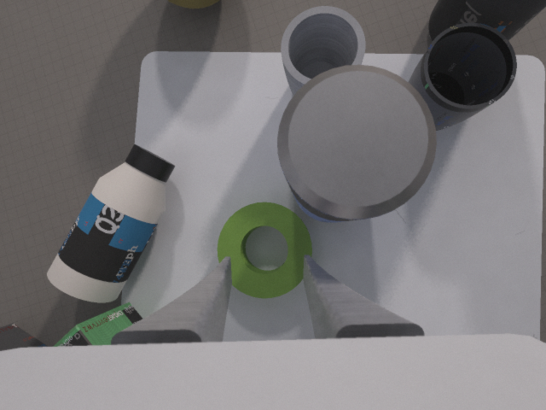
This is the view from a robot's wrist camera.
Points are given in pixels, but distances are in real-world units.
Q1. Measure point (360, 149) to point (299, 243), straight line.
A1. 12 cm

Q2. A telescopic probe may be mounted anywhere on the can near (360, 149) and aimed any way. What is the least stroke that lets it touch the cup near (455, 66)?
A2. 4 cm

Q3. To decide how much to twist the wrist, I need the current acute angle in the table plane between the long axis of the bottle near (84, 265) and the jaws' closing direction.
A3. 60 deg

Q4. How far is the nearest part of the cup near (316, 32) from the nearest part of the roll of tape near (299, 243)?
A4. 7 cm

